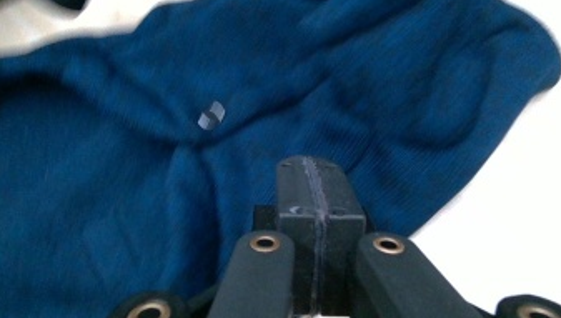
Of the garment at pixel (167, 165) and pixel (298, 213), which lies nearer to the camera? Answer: pixel (298, 213)
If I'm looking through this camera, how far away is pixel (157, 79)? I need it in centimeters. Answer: about 20.7 cm
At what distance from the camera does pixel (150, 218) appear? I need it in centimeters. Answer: about 16.9 cm
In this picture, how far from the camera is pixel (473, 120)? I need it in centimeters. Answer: about 18.3 cm
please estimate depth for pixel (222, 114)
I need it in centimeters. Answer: about 19.3 cm
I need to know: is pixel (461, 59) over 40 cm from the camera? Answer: no
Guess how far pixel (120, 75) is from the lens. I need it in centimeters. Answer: about 21.0 cm
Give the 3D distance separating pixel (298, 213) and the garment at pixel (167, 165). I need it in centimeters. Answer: about 12.3 cm
